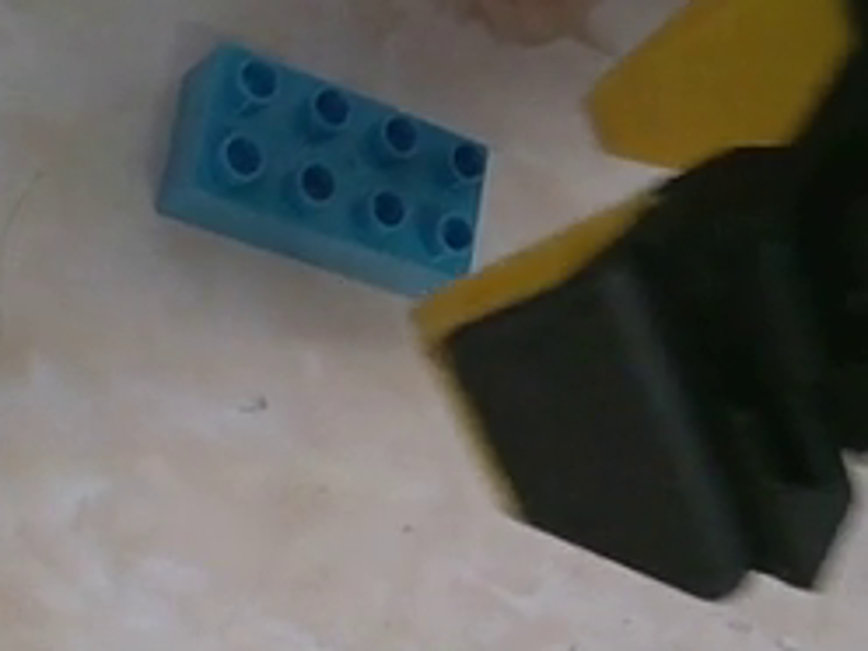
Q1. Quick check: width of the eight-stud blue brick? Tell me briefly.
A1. Probably around 0.034 m.

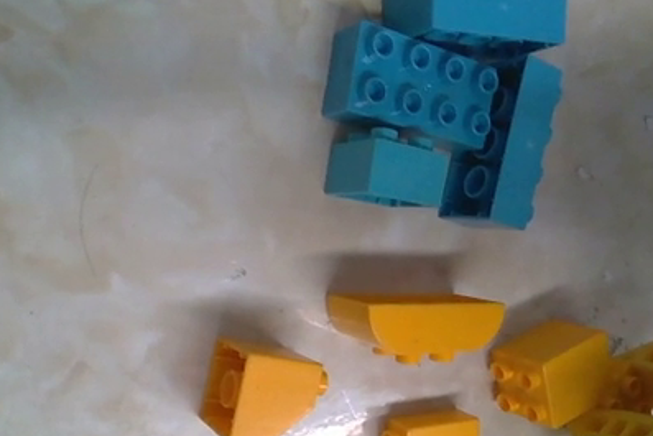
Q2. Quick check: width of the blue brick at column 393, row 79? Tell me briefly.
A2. Probably around 0.031 m.

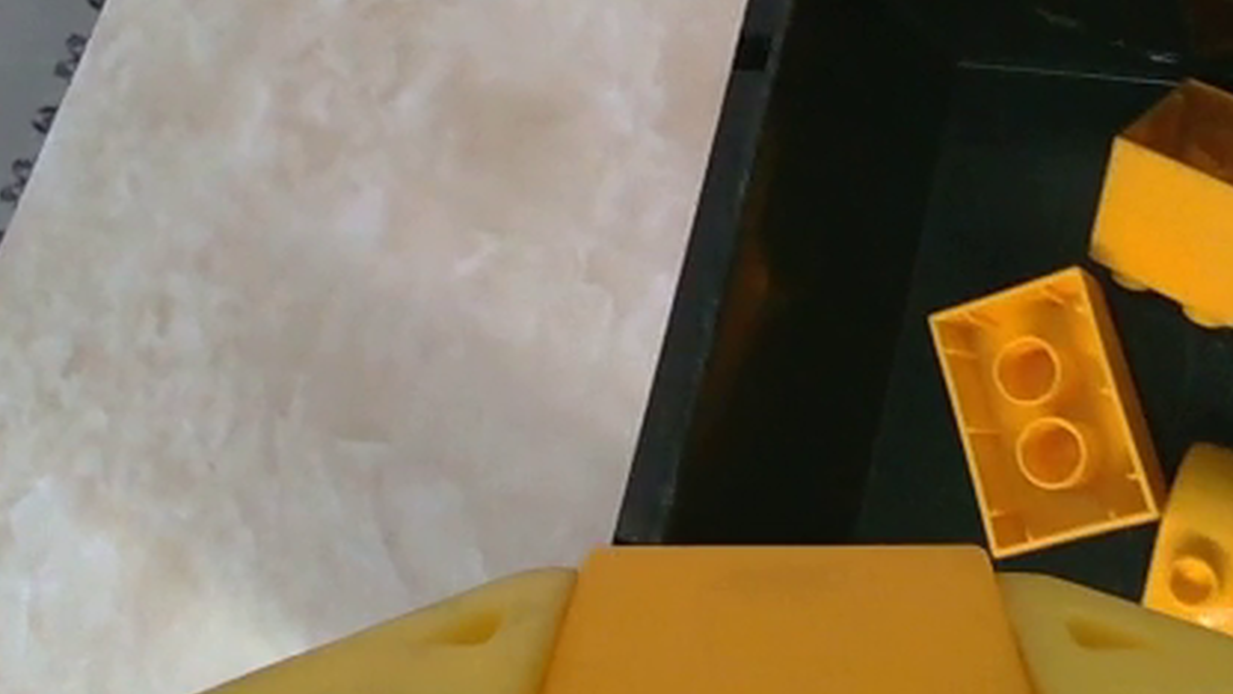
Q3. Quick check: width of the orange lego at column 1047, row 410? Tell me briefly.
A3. Probably around 0.034 m.

